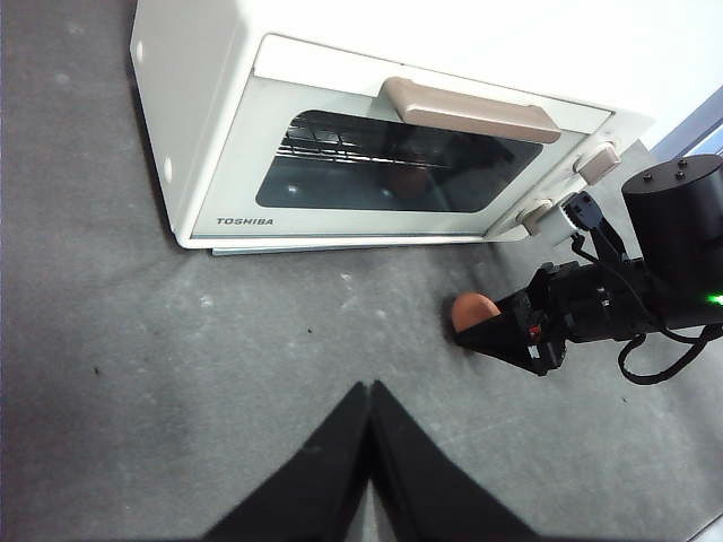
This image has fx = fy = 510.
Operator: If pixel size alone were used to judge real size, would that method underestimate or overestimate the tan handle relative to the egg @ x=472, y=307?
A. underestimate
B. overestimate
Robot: B.
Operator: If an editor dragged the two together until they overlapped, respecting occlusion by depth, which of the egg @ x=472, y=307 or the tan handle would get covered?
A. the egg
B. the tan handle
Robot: A.
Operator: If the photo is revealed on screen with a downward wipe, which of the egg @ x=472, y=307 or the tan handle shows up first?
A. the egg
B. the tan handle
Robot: B.
